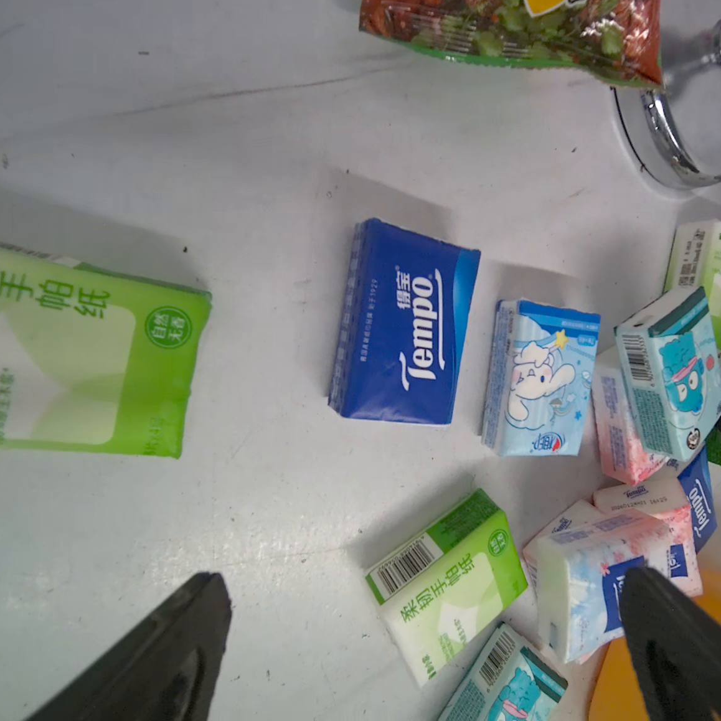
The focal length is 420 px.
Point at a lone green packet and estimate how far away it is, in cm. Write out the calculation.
Pixel: (27, 342)
Edges: (13, 447), (40, 252)
Apparent span = √((40 - 13)² + (447 - 252)²) = 197 px
Real span ≈ 5.1 cm
Distance from the camera = focal length · real span / apparent span = 420 · 5.1 / 197 = 10.9 cm
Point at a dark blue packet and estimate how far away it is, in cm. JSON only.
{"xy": [405, 324], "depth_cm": 16.6}
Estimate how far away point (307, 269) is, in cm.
17.4
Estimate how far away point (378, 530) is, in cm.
20.8
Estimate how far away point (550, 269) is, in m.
0.235
